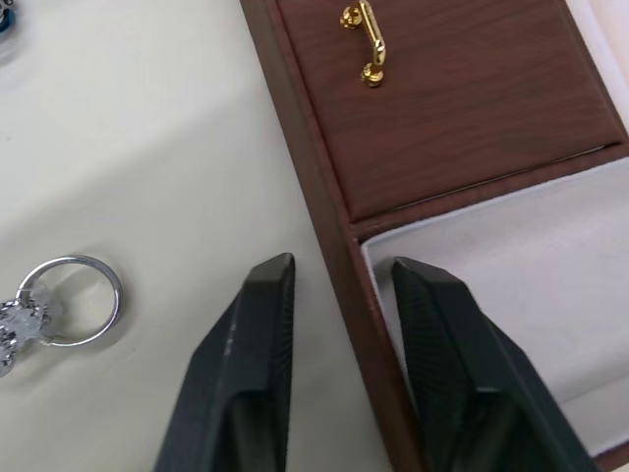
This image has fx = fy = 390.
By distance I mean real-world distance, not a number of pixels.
[request] Find the distance between the spot at pixel (622, 125) and the spot at pixel (84, 133).
[reply] about 0.147 m
[request] From where the camera is, is the spot at pixel (400, 209) the more distant one compared to the spot at pixel (624, 256)? Answer yes or no.
[reply] no
[request] What's the depth to the spot at pixel (622, 125)?
[reply] about 0.100 m
